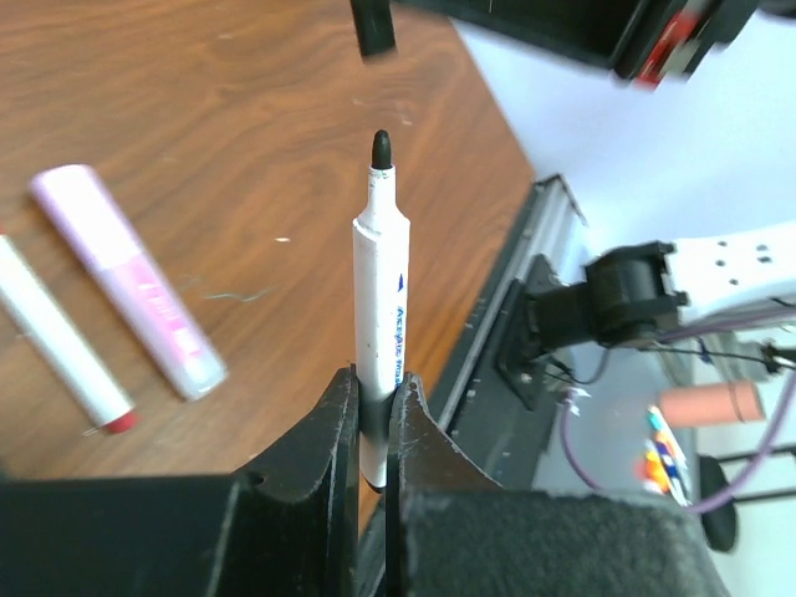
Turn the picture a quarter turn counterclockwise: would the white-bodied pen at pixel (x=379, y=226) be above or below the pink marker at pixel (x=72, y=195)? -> above
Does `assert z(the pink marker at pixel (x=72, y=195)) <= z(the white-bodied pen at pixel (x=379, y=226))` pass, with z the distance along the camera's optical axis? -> no
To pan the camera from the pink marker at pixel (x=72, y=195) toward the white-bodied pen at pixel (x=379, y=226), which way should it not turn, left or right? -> left
